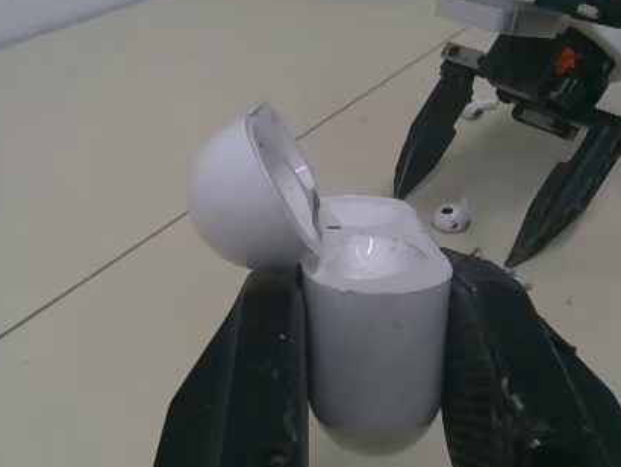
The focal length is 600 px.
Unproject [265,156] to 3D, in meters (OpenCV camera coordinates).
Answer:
(-0.006, -0.011, 0.082)

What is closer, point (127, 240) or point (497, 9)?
point (497, 9)

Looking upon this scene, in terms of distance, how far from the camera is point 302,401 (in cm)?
6.6

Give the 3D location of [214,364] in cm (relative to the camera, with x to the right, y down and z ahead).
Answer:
(-1.1, 1.5, 6.9)

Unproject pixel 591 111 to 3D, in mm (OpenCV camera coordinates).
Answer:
(125, -54, 259)

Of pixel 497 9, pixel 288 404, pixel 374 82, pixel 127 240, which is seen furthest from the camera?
pixel 374 82

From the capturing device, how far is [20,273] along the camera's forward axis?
0.291 m

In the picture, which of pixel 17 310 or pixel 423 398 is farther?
pixel 17 310

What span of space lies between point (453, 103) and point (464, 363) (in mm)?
242

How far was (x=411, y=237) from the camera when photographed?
8.7cm

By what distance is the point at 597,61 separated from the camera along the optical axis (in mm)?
255

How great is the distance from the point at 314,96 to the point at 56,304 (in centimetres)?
23.1

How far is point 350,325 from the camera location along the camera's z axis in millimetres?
76

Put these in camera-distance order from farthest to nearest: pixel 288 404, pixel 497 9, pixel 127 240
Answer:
pixel 127 240, pixel 497 9, pixel 288 404

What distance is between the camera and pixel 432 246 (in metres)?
0.086

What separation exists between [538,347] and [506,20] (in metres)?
0.187

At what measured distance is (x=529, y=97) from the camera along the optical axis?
0.261 metres

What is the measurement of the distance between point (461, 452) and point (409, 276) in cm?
2.3

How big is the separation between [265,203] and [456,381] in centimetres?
3.4

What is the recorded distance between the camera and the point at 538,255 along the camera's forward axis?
26.6 centimetres

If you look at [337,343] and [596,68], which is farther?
[596,68]

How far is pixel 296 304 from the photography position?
0.077m
